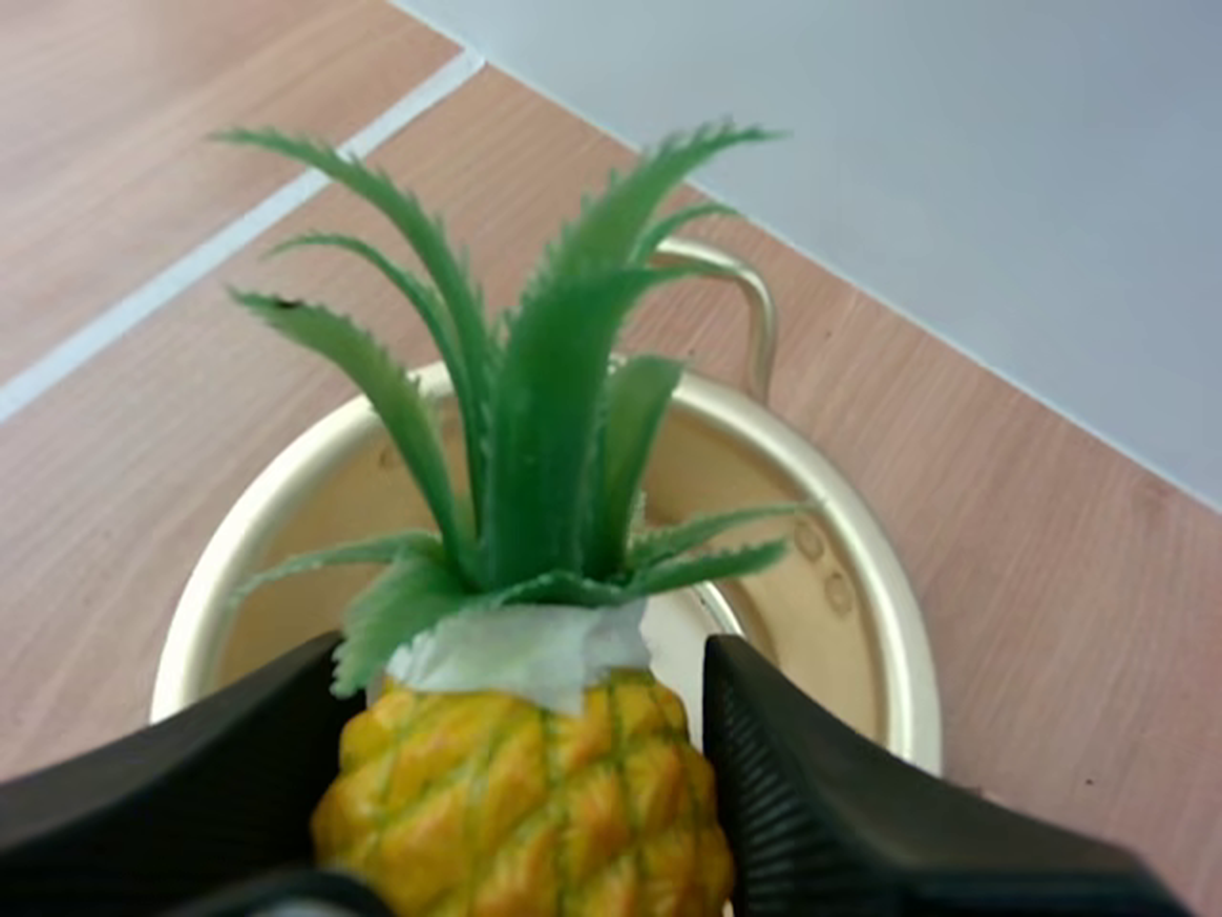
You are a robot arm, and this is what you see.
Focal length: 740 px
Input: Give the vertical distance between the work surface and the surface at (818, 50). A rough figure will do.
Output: 2 in
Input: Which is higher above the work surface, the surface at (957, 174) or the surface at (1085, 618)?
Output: The surface at (957, 174)
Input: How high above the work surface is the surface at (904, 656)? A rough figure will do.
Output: 3 in
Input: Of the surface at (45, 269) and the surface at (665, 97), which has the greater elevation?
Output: The surface at (665, 97)
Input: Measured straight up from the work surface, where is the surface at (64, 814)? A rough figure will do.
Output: 6 in
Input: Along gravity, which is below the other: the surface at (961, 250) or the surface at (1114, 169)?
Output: The surface at (961, 250)
